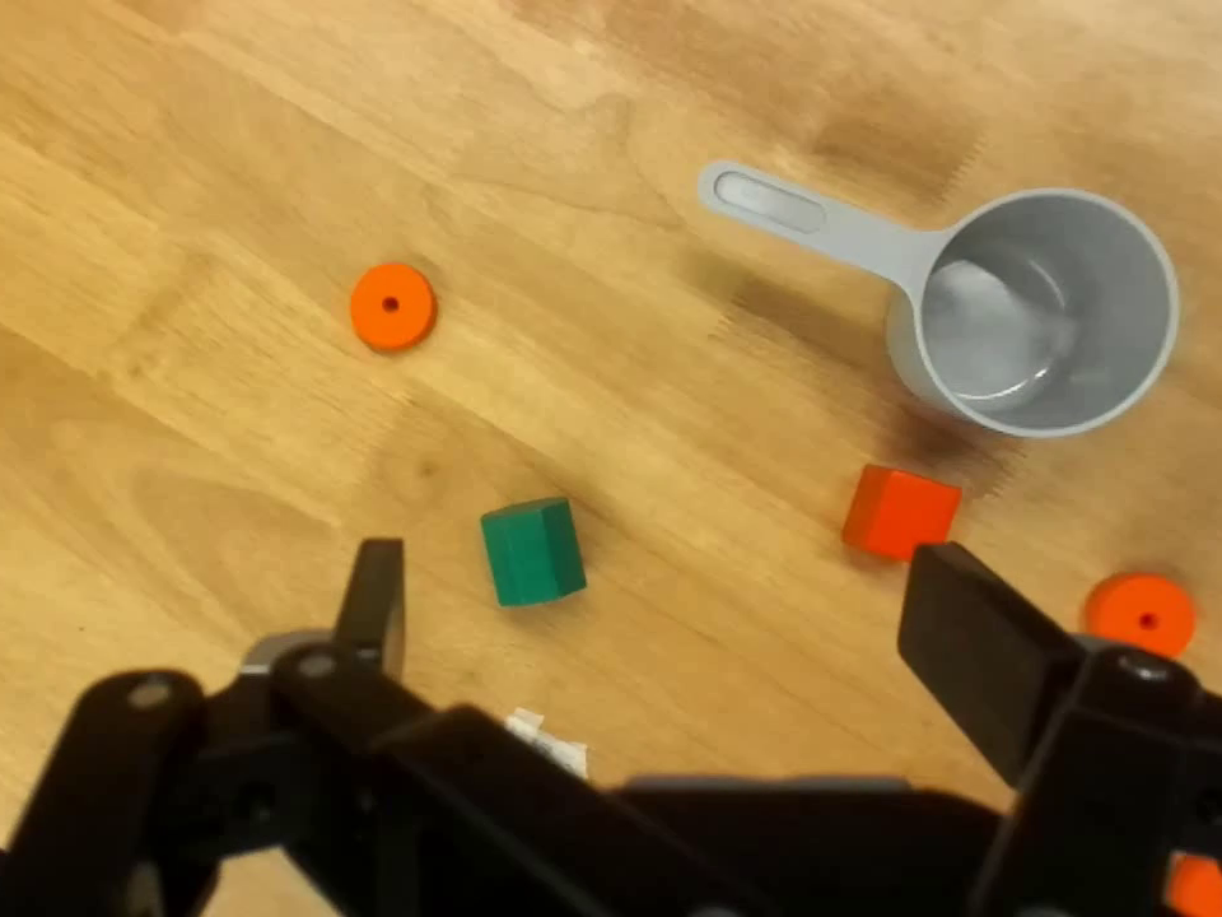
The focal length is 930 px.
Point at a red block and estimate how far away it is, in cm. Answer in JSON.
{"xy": [900, 517], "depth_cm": 35.7}
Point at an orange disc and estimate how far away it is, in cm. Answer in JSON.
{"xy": [391, 301], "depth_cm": 40.2}
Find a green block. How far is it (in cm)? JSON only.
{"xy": [532, 549], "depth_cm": 37.0}
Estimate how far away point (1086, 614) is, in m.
0.38
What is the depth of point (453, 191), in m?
0.40
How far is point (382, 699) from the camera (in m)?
0.11
